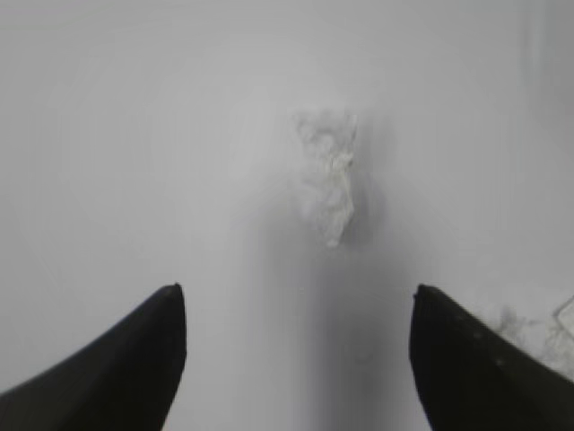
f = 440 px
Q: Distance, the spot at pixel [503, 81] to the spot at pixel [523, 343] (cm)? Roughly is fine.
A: 19 cm or so.
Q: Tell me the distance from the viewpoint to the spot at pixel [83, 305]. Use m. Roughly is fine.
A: That's 0.33 m.
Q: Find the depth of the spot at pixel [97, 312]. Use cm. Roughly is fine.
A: 33 cm, roughly.
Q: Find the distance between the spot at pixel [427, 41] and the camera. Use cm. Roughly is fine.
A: Roughly 32 cm from the viewpoint.
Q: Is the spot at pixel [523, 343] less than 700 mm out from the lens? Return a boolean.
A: True
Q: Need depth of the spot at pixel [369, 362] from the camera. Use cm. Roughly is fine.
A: Somewhere near 33 cm.
